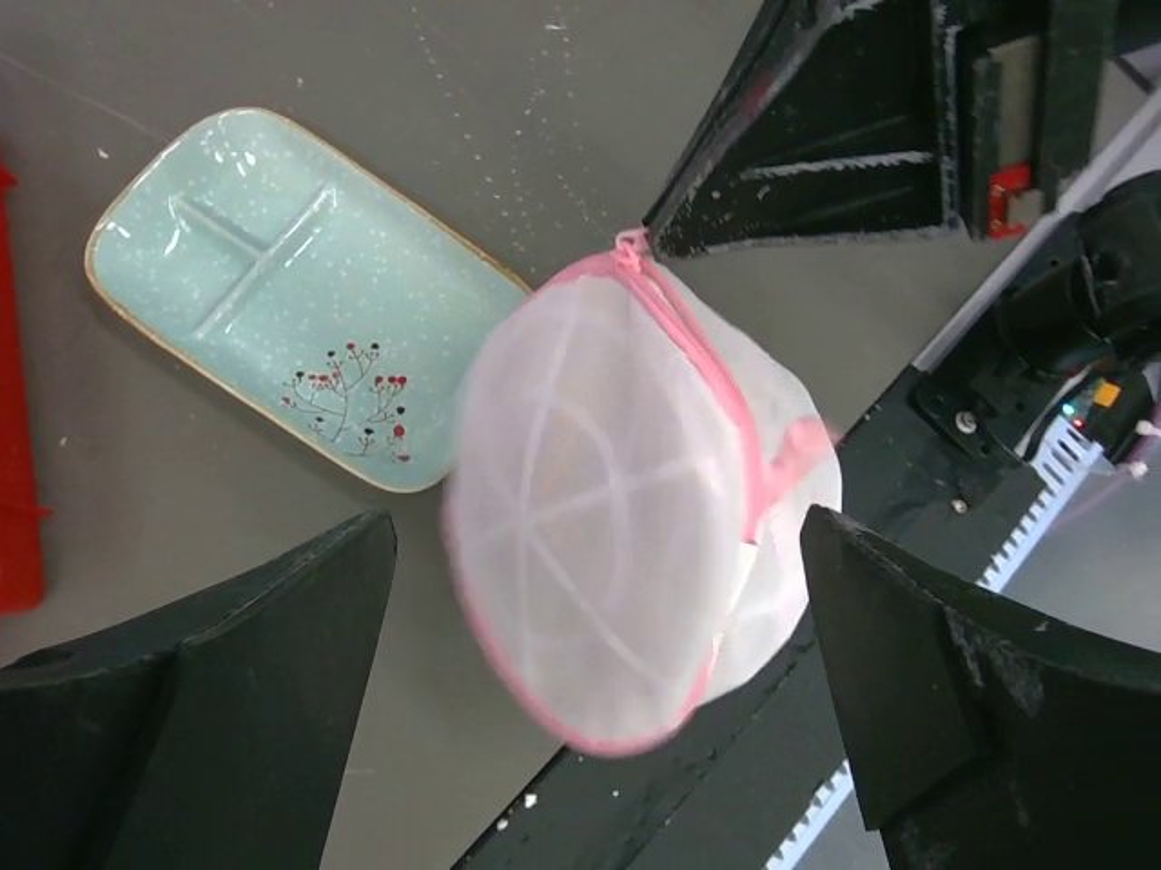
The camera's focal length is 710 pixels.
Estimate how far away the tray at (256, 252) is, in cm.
37.1
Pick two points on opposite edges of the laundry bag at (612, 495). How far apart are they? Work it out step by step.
True size ~ 15.1 cm
Edge pixels: (476, 359), (772, 655)
Apparent size = sqrt((772 - 476)**2 + (655 - 359)**2) = 419 px
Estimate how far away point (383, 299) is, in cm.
38.4
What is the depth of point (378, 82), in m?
0.420
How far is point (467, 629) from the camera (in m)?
0.366
